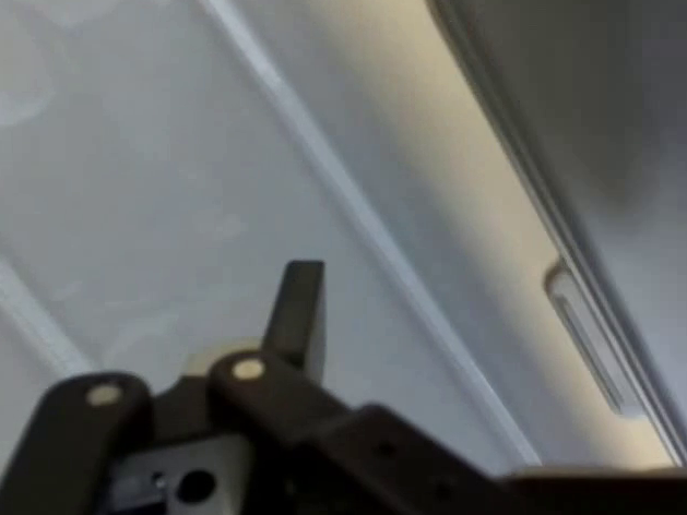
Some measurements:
- the spot at x=542, y=67 camera depth: 164 mm
- the spot at x=21, y=172 distance from lens: 239 mm
- the spot at x=209, y=66 distance from lens: 258 mm
- the spot at x=488, y=87 vs the spot at x=511, y=373 farther: the spot at x=511, y=373
- distance from camera to the spot at x=509, y=403: 318 mm
- the spot at x=509, y=403 distance from the spot at x=21, y=172: 196 mm
- range to the spot at x=484, y=276: 309 mm
- distance from the spot at x=488, y=87 to the spot at x=484, y=276: 152 mm
